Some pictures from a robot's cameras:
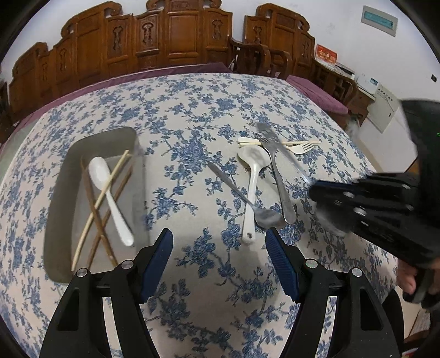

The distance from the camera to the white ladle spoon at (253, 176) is 23.4 centimetres.
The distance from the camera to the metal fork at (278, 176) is 24.8 centimetres.
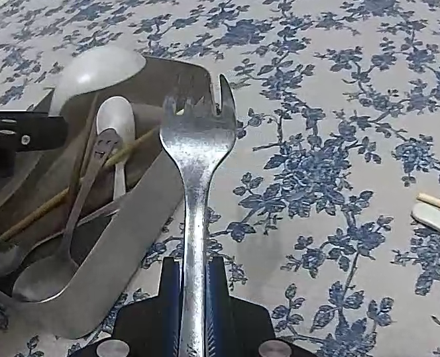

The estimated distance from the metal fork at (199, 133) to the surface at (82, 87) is 11.4 centimetres.
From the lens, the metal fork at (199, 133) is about 14.9 centimetres away.
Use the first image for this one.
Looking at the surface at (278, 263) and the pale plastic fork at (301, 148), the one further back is the pale plastic fork at (301, 148).
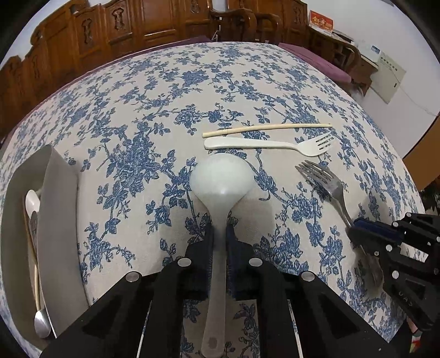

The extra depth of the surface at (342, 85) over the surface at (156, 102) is 47.9 centimetres.
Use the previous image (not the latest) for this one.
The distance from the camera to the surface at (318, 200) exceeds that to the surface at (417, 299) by 5.6 centimetres.
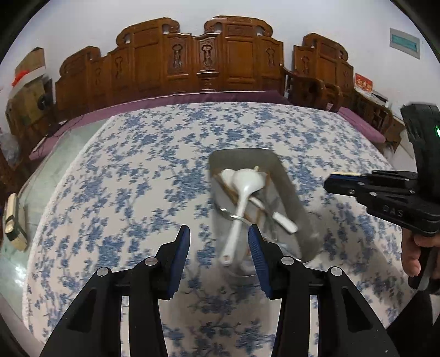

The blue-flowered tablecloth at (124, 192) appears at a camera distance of 28.9 centimetres.
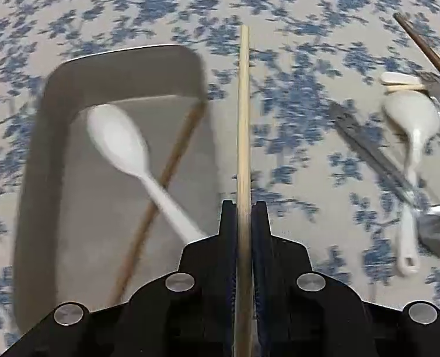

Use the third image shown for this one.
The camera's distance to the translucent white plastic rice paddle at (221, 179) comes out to 13.0 centimetres.
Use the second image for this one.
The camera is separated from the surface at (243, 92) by 35.7 centimetres.
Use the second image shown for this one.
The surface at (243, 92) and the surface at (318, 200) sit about 13.1 centimetres from each other.
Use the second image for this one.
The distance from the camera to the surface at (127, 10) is 50.1 centimetres.
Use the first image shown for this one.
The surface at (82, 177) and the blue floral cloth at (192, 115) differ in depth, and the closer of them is the surface at (82, 177).
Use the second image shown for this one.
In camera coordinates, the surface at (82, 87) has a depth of 22.7 centimetres.
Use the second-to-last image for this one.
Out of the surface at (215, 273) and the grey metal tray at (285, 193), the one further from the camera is the grey metal tray at (285, 193).
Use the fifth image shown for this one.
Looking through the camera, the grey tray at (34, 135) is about 22.0 centimetres away.
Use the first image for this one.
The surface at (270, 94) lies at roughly 46.4 centimetres from the camera.
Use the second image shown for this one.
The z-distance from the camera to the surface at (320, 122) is 32.2 centimetres.
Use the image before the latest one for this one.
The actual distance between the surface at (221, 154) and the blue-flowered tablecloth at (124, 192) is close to 19.8 centimetres.
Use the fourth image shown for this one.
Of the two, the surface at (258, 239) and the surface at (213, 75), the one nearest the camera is the surface at (258, 239).
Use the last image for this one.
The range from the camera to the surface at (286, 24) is 34.3 centimetres.
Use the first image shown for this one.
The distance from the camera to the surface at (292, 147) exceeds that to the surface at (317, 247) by 11.3 centimetres.
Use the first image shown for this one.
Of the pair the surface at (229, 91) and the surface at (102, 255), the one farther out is the surface at (229, 91).
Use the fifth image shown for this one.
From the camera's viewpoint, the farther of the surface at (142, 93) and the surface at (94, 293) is the surface at (142, 93).
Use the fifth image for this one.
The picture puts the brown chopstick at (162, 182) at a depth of 25.4 centimetres.
